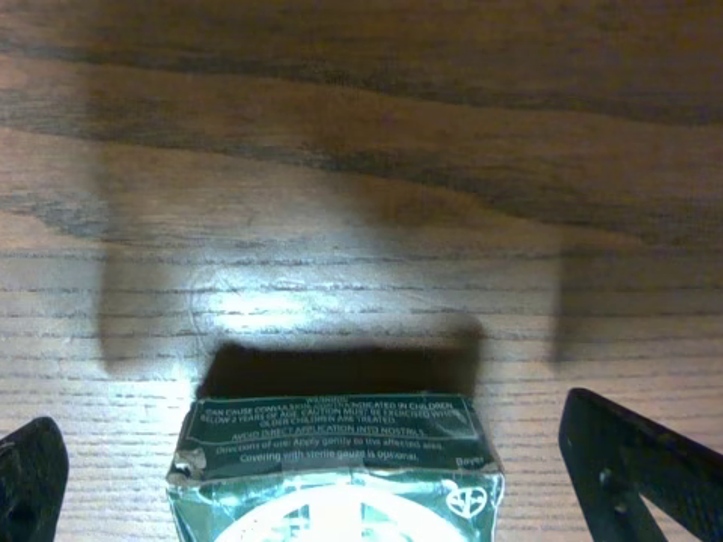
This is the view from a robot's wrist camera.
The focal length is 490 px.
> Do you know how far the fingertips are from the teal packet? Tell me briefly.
0.4 inches in a straight line.
